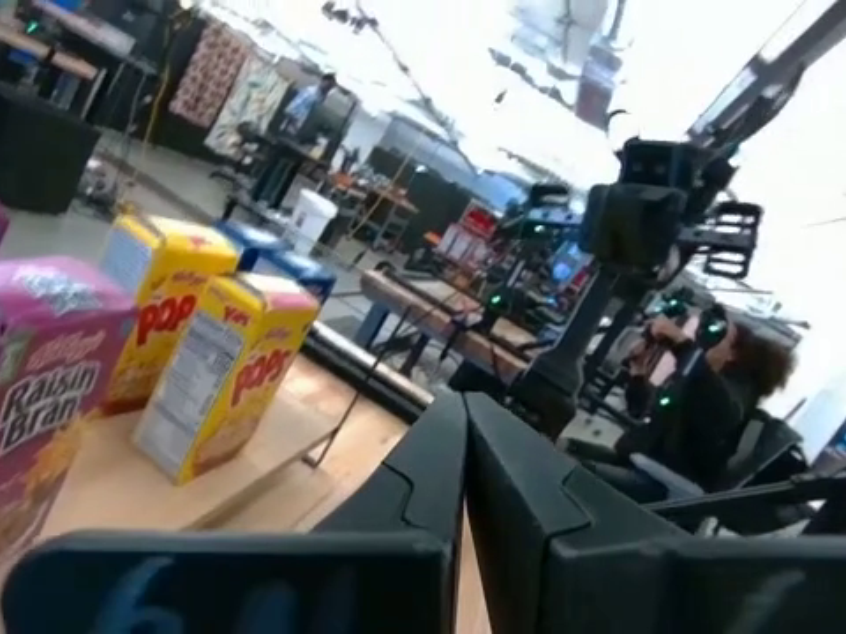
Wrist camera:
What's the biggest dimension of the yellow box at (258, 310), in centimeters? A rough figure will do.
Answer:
13
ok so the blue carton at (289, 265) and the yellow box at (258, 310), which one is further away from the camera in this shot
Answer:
blue carton
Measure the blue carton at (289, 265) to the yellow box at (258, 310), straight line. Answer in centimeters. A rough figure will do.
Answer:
14
